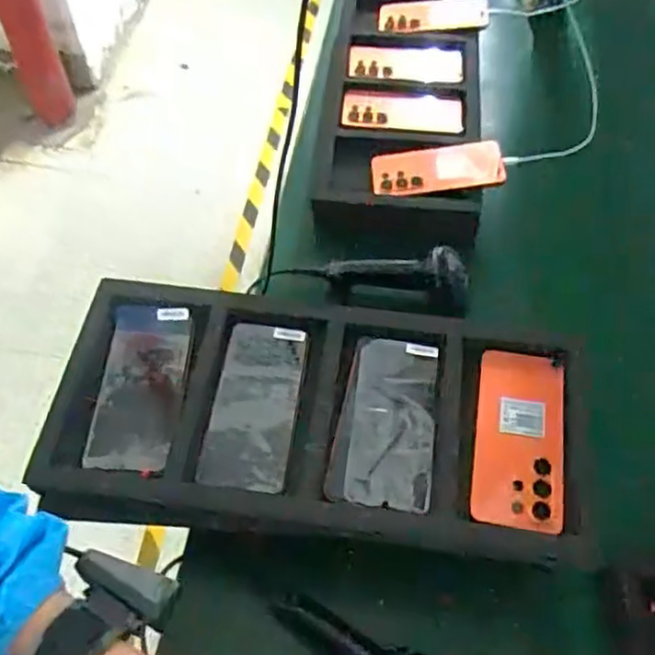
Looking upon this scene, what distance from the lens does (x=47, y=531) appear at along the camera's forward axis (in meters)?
0.428

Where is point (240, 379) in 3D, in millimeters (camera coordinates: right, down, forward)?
(-82, 49, 641)

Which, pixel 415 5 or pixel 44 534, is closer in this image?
pixel 44 534

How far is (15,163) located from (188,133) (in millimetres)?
492

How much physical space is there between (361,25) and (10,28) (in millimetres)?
1139

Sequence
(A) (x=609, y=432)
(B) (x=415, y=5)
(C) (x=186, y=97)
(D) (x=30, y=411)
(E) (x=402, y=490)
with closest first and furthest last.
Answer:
(E) (x=402, y=490) < (A) (x=609, y=432) < (B) (x=415, y=5) < (D) (x=30, y=411) < (C) (x=186, y=97)

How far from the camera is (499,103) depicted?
1.123 metres

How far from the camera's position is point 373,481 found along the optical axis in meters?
0.580

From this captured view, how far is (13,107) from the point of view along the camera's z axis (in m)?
1.899

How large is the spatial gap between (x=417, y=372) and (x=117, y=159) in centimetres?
153.9

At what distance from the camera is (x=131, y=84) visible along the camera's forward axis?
6.970 ft

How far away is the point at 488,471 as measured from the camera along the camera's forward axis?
23.52 inches

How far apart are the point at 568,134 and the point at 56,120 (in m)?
1.441

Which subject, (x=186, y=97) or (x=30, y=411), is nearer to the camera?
(x=30, y=411)

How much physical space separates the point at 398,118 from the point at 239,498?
62.2 centimetres

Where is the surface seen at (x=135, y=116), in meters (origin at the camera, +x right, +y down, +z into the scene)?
(-0.560, -0.617, 1.975)

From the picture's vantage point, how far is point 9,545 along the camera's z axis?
410mm

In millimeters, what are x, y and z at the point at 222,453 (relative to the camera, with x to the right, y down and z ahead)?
(-94, 113, 606)

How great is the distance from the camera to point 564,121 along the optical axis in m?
1.087

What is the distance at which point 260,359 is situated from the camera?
653mm

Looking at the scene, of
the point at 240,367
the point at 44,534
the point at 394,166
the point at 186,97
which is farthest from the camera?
the point at 186,97

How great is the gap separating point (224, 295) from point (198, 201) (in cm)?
128.6

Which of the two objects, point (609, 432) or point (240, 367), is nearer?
point (240, 367)
